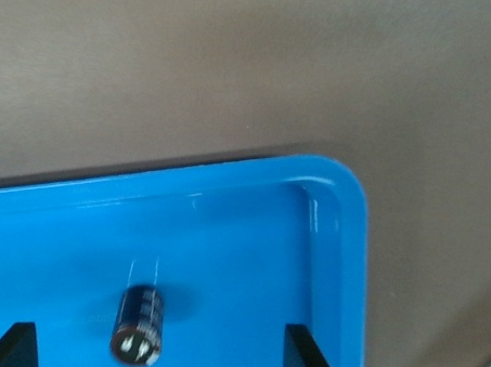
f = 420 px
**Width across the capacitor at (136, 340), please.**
I'd put it at 0.028 m.

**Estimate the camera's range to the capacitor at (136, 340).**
Roughly 0.238 m from the viewpoint.

